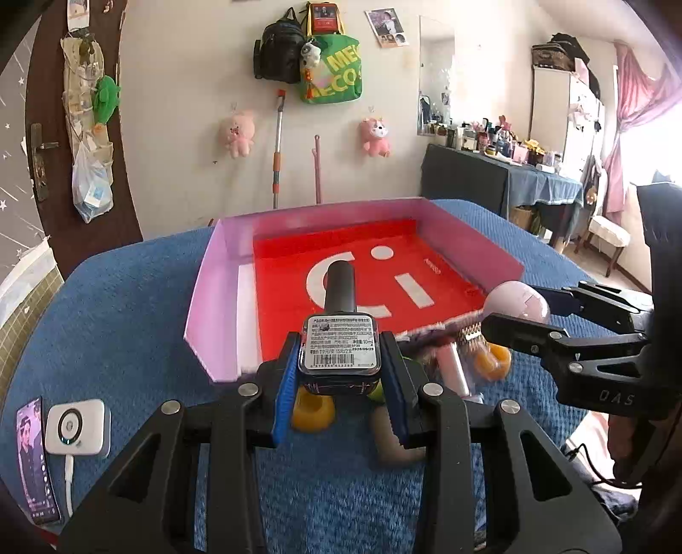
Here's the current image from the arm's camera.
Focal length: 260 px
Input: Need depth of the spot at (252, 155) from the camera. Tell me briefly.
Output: Roughly 123.4 cm from the viewpoint.
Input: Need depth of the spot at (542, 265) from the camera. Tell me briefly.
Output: Roughly 35.7 cm from the viewpoint.
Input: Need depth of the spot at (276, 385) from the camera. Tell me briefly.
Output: Roughly 7.9 cm from the viewpoint.
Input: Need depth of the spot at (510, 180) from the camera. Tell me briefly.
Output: Roughly 100.4 cm from the viewpoint.
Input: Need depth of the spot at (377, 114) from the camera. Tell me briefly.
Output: Roughly 131.1 cm from the viewpoint.
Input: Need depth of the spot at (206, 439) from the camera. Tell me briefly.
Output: Roughly 6.0 cm from the viewpoint.
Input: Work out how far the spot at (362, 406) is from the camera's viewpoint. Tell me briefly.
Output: Its depth is about 18.4 cm.
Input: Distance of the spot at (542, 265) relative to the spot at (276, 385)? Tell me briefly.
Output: approx 47.2 cm
